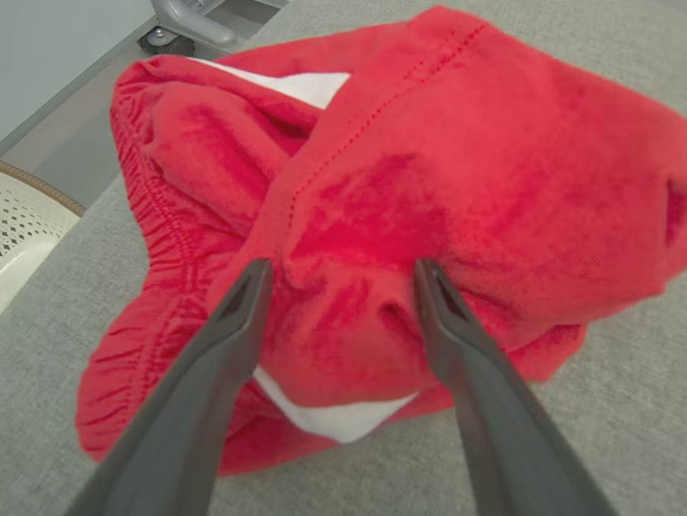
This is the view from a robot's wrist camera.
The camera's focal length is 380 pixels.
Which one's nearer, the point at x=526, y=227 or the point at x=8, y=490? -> the point at x=526, y=227
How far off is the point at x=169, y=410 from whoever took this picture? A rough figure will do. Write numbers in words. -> six centimetres
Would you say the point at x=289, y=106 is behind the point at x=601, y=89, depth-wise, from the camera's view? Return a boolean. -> true
